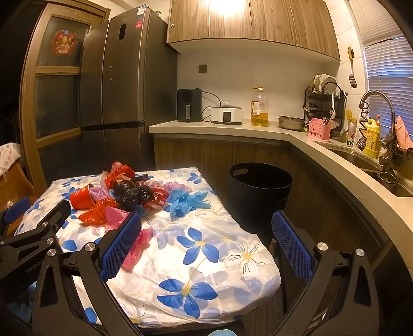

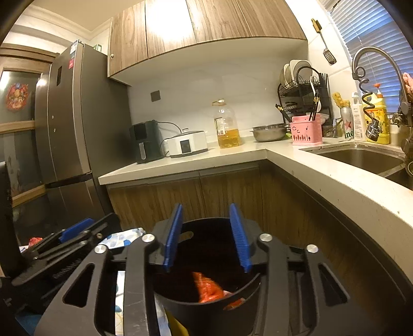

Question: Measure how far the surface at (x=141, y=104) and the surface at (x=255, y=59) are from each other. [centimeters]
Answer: approximately 109.2cm

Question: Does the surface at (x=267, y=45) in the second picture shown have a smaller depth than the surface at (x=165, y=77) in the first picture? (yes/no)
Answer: yes

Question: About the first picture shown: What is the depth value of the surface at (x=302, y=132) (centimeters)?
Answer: approximately 114.2cm

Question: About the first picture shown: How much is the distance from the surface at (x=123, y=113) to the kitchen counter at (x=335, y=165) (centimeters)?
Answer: approximately 120.7cm

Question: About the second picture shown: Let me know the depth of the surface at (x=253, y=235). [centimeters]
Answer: approximately 7.9cm

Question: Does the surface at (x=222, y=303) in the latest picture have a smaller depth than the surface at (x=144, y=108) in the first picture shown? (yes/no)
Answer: yes

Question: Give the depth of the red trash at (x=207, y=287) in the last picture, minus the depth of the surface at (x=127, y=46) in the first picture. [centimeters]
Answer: -45.5cm

